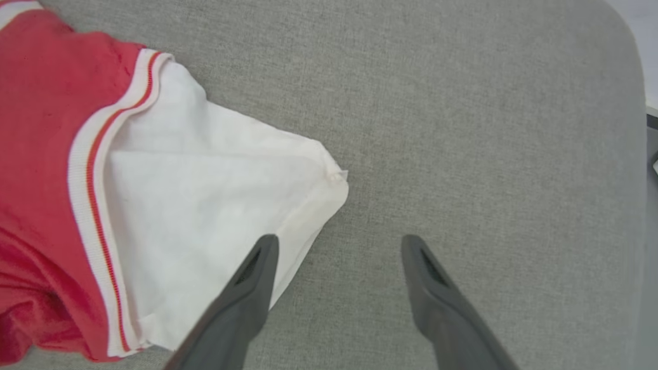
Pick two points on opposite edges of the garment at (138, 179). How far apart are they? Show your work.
Physical size ≈ 15.5 cm
Opposite edges: (138, 44), (138, 350)
Apparent size = 350 - 44 = 306 px
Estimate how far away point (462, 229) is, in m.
0.199
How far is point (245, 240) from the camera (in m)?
0.157
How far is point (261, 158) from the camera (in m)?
0.161
